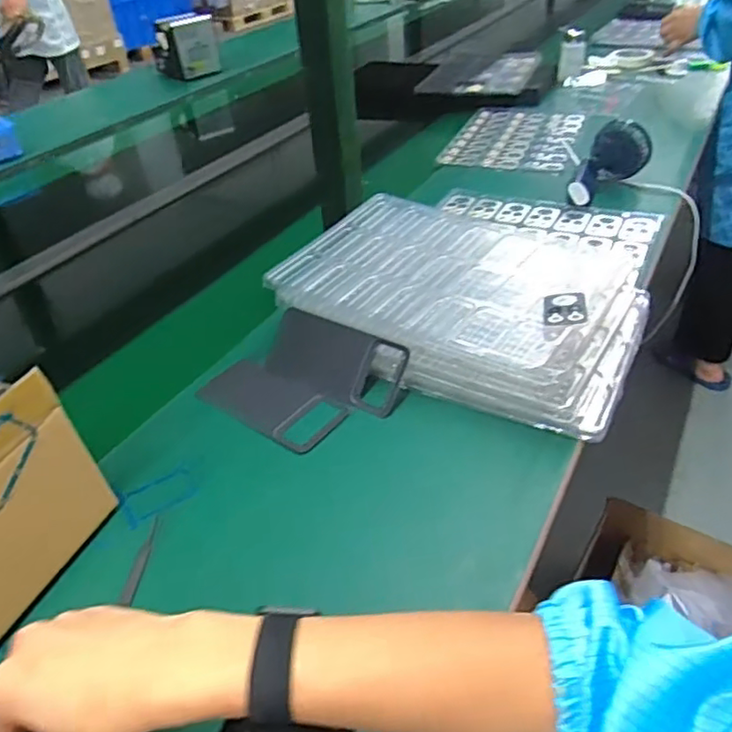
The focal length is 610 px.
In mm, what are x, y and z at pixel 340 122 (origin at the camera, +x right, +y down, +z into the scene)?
(-29, -280, 702)

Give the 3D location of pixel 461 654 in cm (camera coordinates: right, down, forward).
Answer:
(4.6, 13.8, 29.3)

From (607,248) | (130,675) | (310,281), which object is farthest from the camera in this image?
(607,248)

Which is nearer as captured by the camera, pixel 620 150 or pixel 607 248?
pixel 607 248

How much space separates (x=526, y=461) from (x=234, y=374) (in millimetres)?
318

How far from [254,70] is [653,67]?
43.38 inches

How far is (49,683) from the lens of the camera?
29.9 cm

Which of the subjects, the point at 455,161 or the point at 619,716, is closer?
the point at 619,716

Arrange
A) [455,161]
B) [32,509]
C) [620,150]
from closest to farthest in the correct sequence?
[32,509]
[620,150]
[455,161]

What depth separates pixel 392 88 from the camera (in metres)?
2.70

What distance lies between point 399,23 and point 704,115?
5.702ft

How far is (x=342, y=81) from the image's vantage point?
2.250 ft

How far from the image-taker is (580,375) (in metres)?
0.56

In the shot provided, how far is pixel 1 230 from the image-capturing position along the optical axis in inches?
54.10

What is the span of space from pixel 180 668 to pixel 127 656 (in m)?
0.03

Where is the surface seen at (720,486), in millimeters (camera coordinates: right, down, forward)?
(877, 298, 1511)

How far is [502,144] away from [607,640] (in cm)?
101.6

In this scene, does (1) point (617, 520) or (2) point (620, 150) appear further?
(1) point (617, 520)

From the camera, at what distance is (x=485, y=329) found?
572mm

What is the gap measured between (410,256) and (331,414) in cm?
20.8

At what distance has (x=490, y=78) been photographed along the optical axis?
134.2 centimetres

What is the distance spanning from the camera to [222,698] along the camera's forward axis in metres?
0.29

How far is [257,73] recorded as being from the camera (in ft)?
6.04
